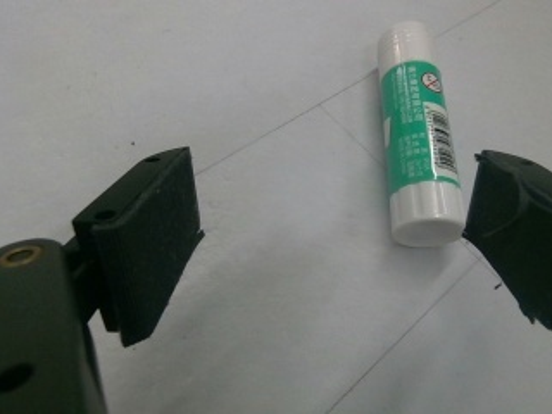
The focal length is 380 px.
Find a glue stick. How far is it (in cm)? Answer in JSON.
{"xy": [423, 187], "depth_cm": 12.4}
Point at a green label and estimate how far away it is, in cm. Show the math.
Position in the image: (420, 147)
Opposite edges: (384, 130), (448, 122)
Apparent size = sqrt((448 - 384)^2 + (130 - 122)^2) = 64 px
Real size ≈ 2.3 cm
Distance = focal length * real size / apparent size = 380 * 2.3 / 64 = 13.7 cm
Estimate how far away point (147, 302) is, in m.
0.079
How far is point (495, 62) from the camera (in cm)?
19.2
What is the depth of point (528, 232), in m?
0.082
